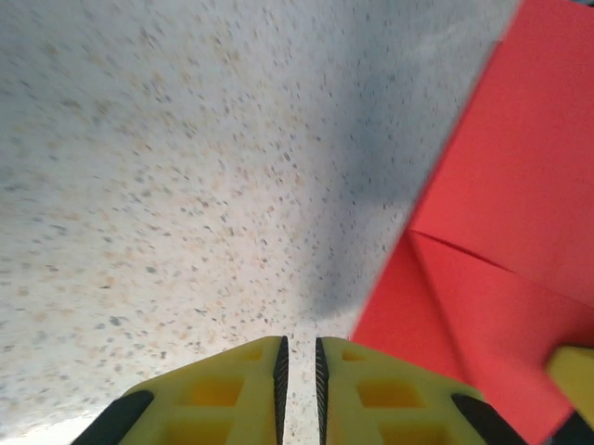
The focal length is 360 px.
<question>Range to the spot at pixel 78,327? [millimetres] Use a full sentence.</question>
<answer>The spot at pixel 78,327 sits 150mm from the camera.</answer>
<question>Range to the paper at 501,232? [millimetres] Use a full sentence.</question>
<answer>The paper at 501,232 sits 151mm from the camera.</answer>
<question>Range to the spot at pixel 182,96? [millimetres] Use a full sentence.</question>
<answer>The spot at pixel 182,96 sits 172mm from the camera.</answer>
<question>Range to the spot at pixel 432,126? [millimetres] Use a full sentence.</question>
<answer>The spot at pixel 432,126 sits 313mm from the camera.</answer>
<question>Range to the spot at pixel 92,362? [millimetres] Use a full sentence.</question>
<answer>The spot at pixel 92,362 sits 154mm from the camera.</answer>
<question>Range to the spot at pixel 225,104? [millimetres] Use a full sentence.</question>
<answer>The spot at pixel 225,104 sits 187mm from the camera.</answer>
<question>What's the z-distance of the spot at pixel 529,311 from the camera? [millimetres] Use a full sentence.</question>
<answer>The spot at pixel 529,311 appears at a camera distance of 154mm.</answer>
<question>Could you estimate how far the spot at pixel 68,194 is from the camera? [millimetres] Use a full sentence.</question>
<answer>The camera depth at the spot at pixel 68,194 is 145mm.</answer>
